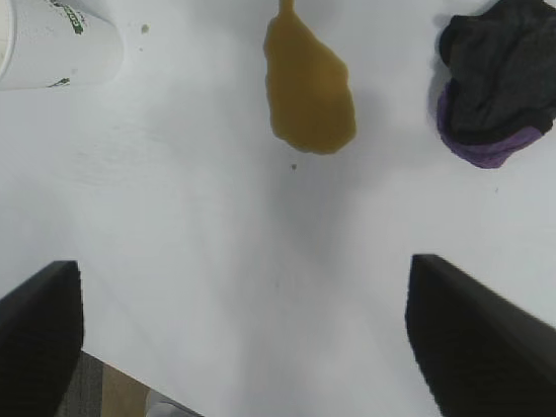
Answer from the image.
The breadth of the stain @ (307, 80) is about 6 cm.
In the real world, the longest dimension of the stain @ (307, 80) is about 9 cm.
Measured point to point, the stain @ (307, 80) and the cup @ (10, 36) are 19 cm apart.
